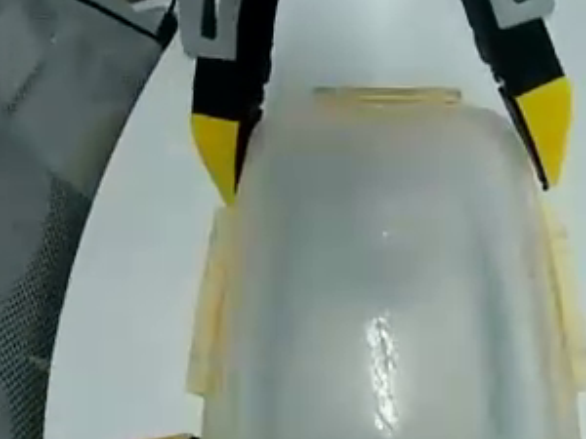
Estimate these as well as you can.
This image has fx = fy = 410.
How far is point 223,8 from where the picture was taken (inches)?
Approx. 4.9 inches.
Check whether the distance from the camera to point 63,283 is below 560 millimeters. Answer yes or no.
Yes.
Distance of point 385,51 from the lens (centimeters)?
Approx. 29.9 centimeters.
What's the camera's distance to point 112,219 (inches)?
Approx. 10.0 inches.
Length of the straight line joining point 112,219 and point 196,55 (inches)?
Approx. 6.1 inches.
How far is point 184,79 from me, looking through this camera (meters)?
Approx. 0.323 meters.
